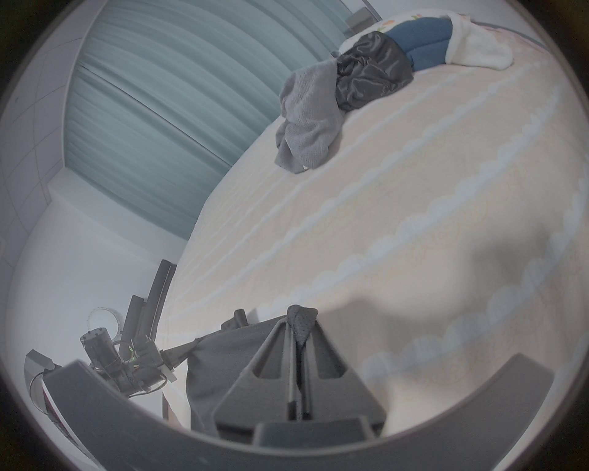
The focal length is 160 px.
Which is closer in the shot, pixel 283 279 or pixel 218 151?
pixel 283 279

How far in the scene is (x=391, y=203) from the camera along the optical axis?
122 millimetres

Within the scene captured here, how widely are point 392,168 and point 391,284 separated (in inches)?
4.35

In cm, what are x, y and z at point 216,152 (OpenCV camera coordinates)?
(-72.6, -78.5, 129.7)

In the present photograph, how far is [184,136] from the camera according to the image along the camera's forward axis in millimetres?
1130

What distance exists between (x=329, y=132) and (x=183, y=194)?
1.974 meters

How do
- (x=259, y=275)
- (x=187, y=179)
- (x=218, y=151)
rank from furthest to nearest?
(x=187, y=179) > (x=218, y=151) > (x=259, y=275)

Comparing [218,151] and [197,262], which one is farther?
[218,151]

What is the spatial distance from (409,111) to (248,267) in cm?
31.7

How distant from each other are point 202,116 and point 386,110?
4.903 ft

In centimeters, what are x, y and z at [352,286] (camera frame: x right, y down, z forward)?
(4.5, 3.9, 11.6)

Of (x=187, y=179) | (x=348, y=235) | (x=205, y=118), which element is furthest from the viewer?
(x=187, y=179)

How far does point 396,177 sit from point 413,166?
0.021m

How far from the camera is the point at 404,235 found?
103 mm

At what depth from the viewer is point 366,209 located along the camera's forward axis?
0.138m

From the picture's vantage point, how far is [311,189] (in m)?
0.215

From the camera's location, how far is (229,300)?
0.238 meters

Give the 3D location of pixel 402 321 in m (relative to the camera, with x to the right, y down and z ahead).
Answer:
(0.068, 0.053, 0.080)

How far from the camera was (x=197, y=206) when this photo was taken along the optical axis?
176.7 cm

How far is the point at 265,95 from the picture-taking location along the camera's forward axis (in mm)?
975

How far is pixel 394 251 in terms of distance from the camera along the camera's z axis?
10.5cm

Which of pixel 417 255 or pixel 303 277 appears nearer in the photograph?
pixel 417 255

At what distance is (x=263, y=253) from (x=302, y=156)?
154mm
